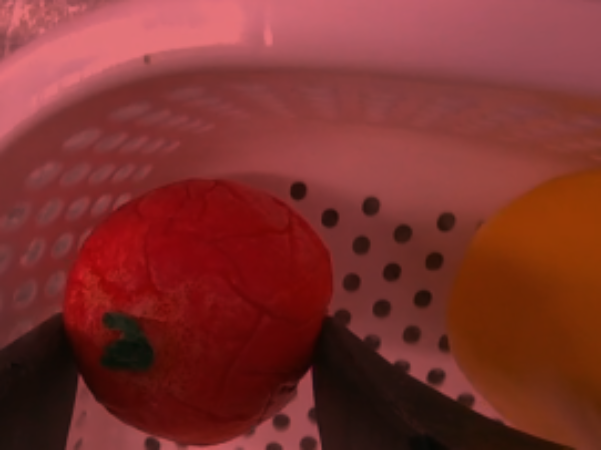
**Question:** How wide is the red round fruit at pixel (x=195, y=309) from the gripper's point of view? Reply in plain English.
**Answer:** The red round fruit at pixel (x=195, y=309) has a width of 5.6 centimetres.

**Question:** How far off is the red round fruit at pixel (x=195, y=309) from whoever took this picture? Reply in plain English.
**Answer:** From the look of it, the red round fruit at pixel (x=195, y=309) is 11.9 centimetres from the camera.

